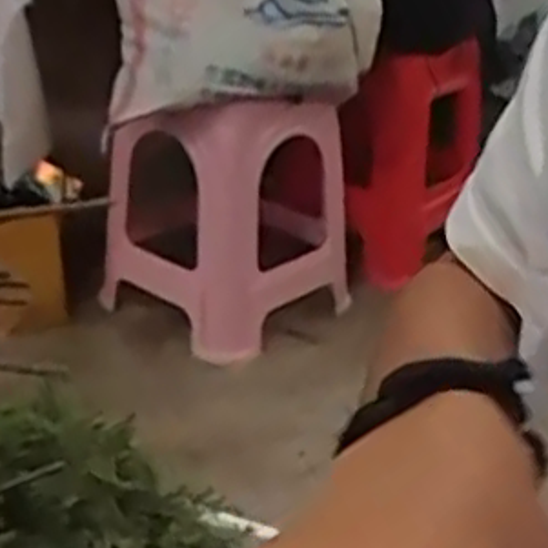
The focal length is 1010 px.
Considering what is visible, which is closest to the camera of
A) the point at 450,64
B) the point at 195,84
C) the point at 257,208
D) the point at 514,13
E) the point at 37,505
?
the point at 37,505

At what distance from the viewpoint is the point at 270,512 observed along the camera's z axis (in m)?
1.554

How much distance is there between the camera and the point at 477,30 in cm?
224.2

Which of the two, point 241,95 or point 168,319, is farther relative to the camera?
point 168,319

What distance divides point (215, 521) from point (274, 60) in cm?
93.4

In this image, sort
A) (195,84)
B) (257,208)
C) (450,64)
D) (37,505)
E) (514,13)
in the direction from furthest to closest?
(514,13) → (450,64) → (257,208) → (195,84) → (37,505)

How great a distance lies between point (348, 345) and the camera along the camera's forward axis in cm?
201.7

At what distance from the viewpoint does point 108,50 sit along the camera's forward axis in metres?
2.395

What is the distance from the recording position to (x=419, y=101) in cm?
204.0

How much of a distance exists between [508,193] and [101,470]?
50.6cm

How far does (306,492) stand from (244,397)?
0.287 meters

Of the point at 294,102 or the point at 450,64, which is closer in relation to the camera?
the point at 294,102

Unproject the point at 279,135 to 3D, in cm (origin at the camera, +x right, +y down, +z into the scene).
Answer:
(1.0, -24.6, 184.1)

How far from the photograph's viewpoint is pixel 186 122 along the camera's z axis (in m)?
1.726

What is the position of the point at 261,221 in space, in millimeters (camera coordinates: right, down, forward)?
(-23, -97, 1889)

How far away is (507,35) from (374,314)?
784 mm

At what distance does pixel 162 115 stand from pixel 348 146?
39.2 cm

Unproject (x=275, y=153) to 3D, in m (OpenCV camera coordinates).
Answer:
(0.004, -0.218, 1.879)

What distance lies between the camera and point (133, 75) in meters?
1.719

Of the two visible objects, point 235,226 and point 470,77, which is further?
point 470,77

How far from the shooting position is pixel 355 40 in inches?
72.20

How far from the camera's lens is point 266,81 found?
169.2cm

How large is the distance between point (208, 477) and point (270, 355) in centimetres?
37.7
